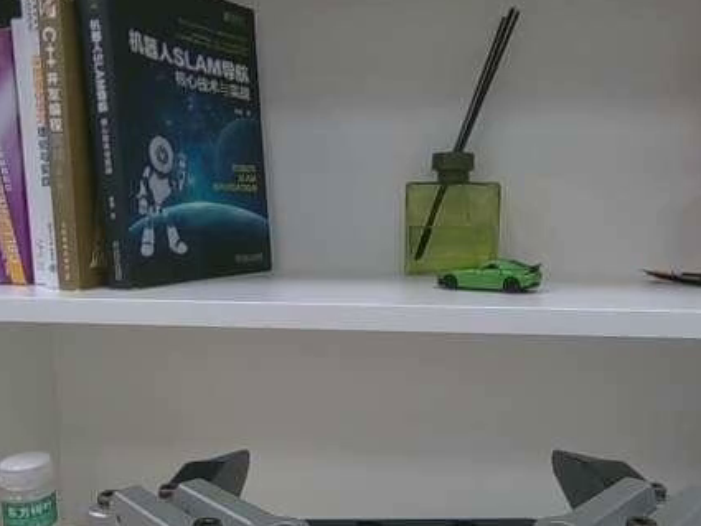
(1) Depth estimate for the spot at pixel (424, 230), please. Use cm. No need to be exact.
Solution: The spot at pixel (424, 230) sits about 62 centimeters away.
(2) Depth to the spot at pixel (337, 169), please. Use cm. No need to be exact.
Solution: Close to 66 centimeters.
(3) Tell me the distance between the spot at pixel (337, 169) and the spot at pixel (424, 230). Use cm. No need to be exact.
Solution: My estimate is 11 centimeters.
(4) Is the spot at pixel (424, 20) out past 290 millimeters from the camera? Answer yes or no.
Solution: Yes
